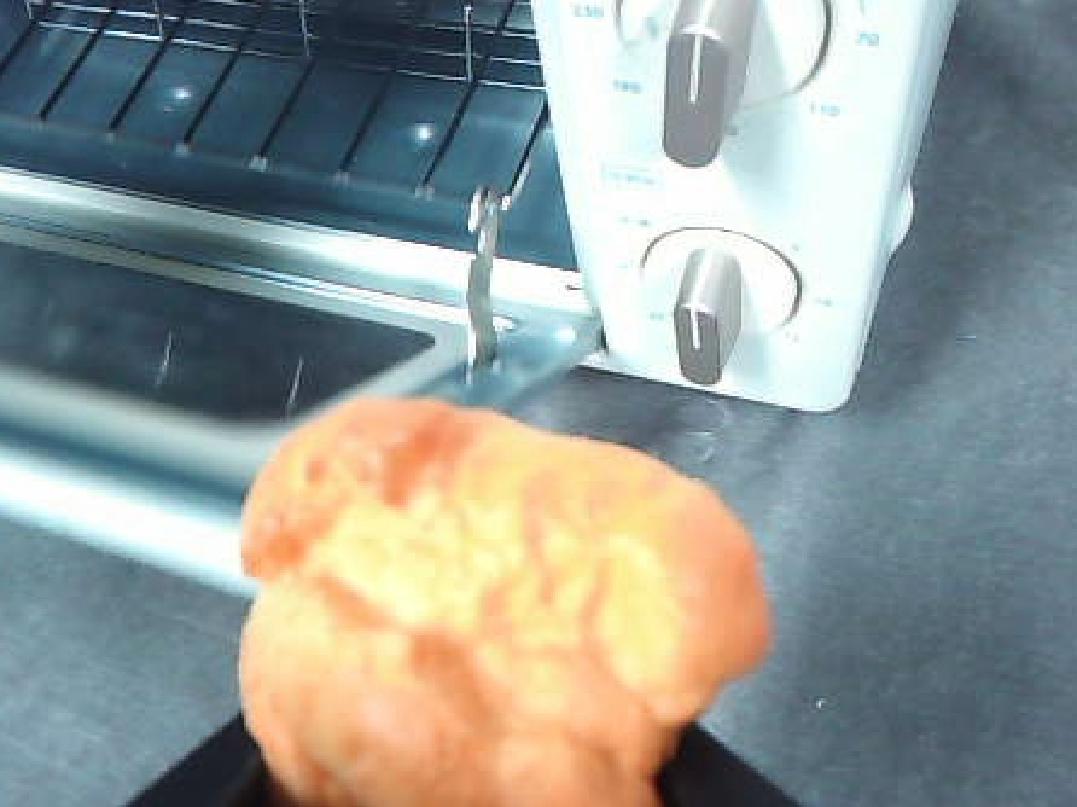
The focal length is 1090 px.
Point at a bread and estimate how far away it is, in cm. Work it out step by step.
Location: (496, 655)
Endpoints: (258, 600), (675, 738)
Span in the image = √((675 - 258)² + (738 - 600)²) = 439 px
True span ≈ 3.7 cm
Depth = focal length · true span / span in the image = 1090 · 3.7 / 439 = 9.2 cm
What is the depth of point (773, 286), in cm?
24.6
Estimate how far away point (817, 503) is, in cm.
30.6
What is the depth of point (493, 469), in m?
0.094
